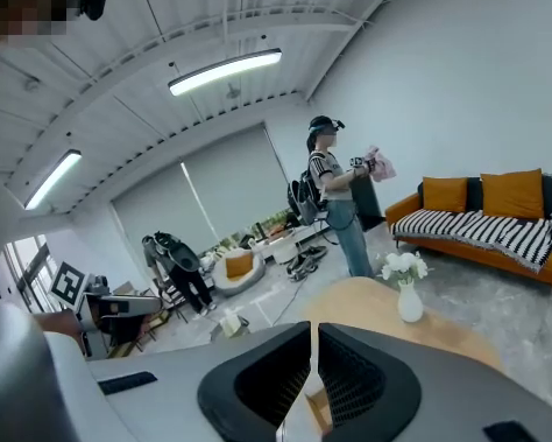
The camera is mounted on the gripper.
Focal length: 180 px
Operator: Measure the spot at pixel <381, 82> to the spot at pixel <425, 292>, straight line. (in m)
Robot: 2.34
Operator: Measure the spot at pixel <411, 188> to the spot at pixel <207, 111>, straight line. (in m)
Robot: 3.33
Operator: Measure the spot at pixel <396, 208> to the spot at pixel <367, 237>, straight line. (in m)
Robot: 0.90
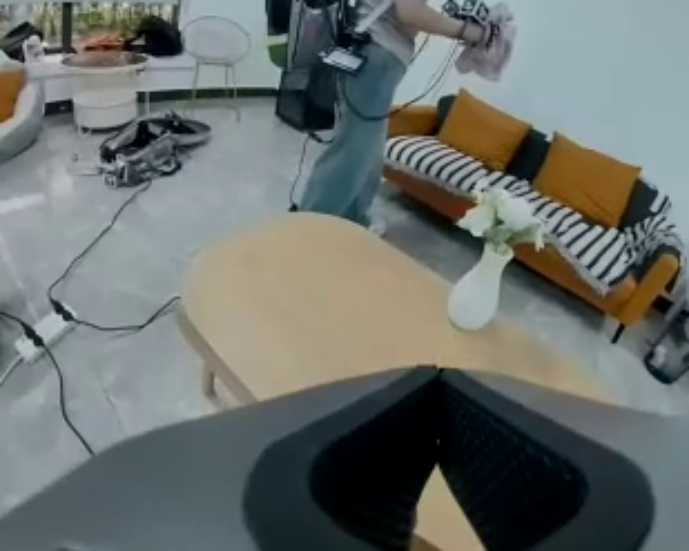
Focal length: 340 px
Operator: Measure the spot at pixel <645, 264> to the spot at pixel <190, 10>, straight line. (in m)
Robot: 3.46
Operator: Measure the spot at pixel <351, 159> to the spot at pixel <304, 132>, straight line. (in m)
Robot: 1.66
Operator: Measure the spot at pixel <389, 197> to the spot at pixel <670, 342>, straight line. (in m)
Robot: 1.72
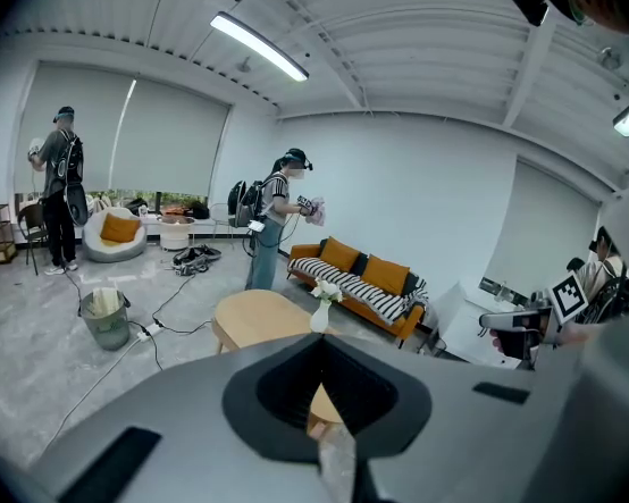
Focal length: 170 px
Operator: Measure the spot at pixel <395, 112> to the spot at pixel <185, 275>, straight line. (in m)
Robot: 3.43
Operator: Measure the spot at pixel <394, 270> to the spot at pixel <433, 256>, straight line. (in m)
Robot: 0.51
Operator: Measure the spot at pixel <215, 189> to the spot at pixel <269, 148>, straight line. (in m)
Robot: 1.43
